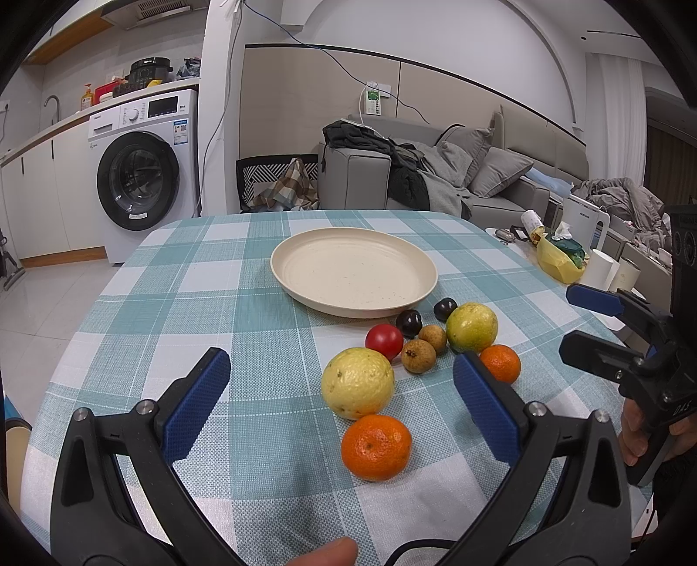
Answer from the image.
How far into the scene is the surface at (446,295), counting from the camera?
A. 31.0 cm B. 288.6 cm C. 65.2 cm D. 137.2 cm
A
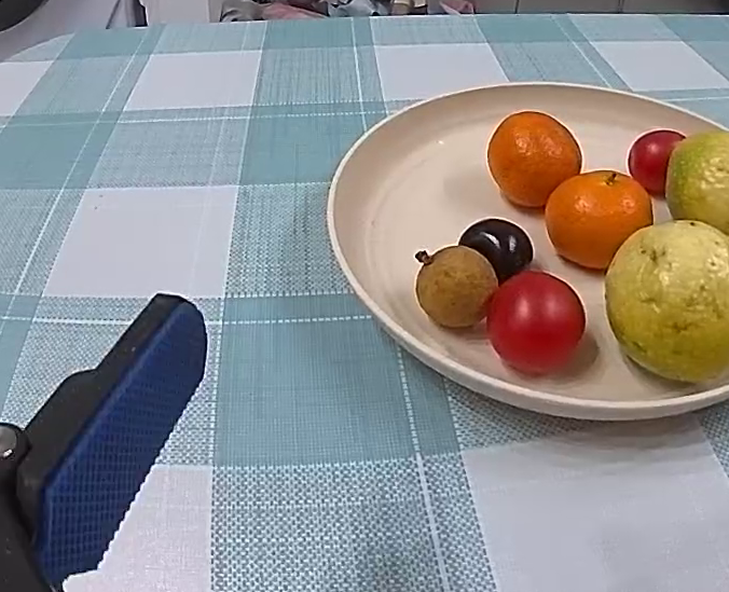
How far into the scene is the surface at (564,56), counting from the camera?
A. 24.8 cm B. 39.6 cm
B
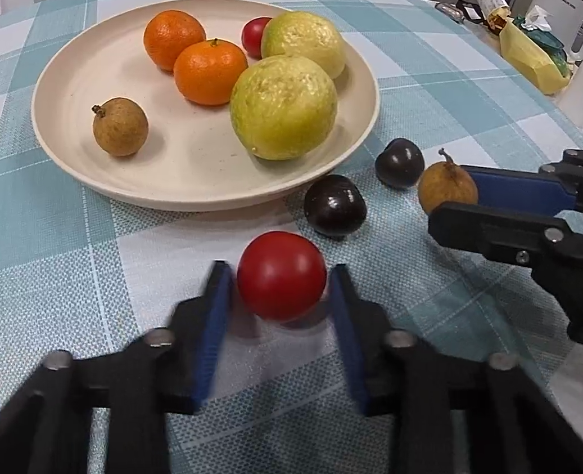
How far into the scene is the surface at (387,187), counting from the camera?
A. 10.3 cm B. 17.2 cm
B
